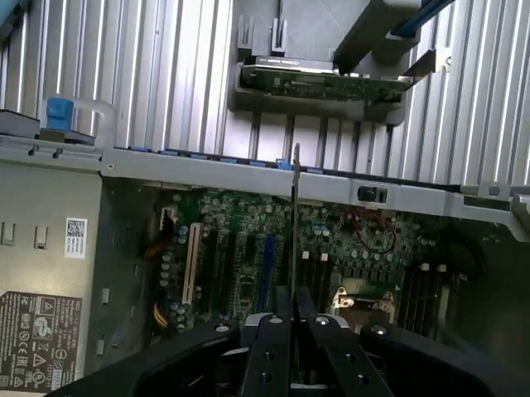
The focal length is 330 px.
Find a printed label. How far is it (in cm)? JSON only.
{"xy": [76, 227], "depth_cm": 20.6}
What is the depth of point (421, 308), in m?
0.380
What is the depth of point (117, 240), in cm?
24.5
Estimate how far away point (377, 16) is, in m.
0.256
